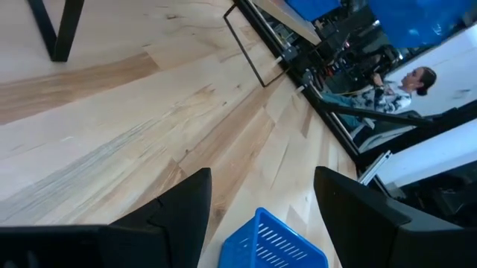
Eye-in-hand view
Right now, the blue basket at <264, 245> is 17.5 centimeters from the gripper tips.
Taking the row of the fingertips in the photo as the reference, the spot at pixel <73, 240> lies below it.
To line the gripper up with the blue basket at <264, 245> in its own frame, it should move 1.4 centimeters right and 14.0 centimeters down.
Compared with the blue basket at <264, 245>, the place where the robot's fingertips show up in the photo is higher.
